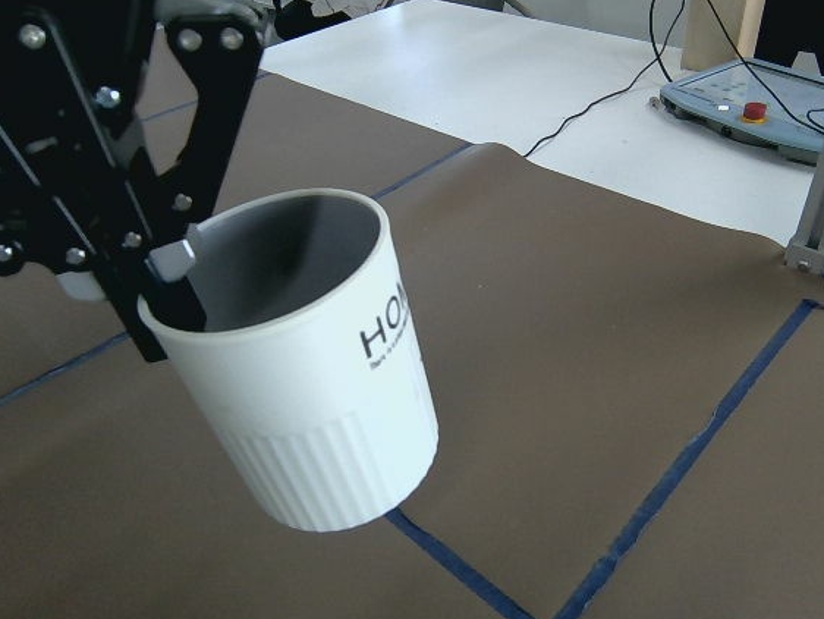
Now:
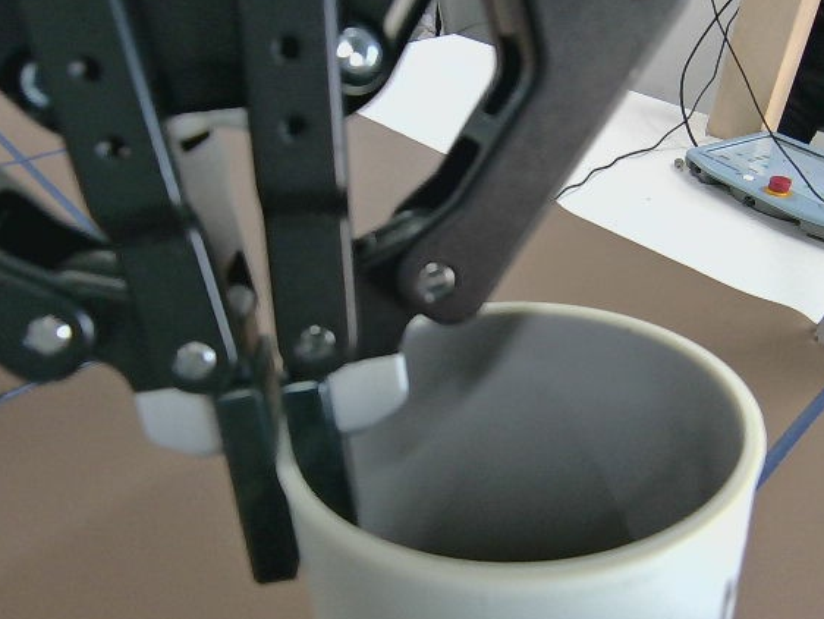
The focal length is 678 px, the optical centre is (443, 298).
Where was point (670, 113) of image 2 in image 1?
[642, 51]
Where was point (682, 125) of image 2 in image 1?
[655, 62]
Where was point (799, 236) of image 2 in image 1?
[779, 162]
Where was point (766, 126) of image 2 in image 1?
[738, 53]
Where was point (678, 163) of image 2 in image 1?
[653, 102]
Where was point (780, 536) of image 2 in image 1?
[749, 462]
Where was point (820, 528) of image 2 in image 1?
[789, 450]
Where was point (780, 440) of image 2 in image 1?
[749, 368]
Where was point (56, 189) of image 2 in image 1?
hidden
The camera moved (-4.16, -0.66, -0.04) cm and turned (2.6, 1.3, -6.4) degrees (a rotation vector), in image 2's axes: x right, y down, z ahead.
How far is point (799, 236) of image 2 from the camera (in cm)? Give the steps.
Same point in image 1: (779, 162)
Lens distortion: small
With the camera's turn undone = (779, 162) rotated by (-2.6, -1.3, 6.4) degrees = (769, 232)
Shift in x = 769 - 799 = -30 px
Pixels from centre = 769 - 443 = 326 px
Depth = (focal length · move right - pixels from centre · move ahead) / shift = (678 · (-4.16) - 326 · (-0.04)) / (-30) = (-2820.48 - (-13.04)) / (-30) = -2807.44 / (-30) = 93.6 cm
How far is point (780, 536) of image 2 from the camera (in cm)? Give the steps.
Same point in image 1: (749, 462)
Lens distortion: small
With the camera's turn undone = (749, 462) rotated by (-2.6, -1.3, 6.4) degrees = (713, 526)
Shift in x = 713 - 780 = -67 px
Pixels from centre = 713 - 443 = 270 px
Depth = (focal length · move right - pixels from centre · move ahead) / shift = (678 · (-4.16) - 270 · (-0.04)) / (-67) = (-2820.48 - (-10.8)) / (-67) = -2809.68 / (-67) = 41.9 cm
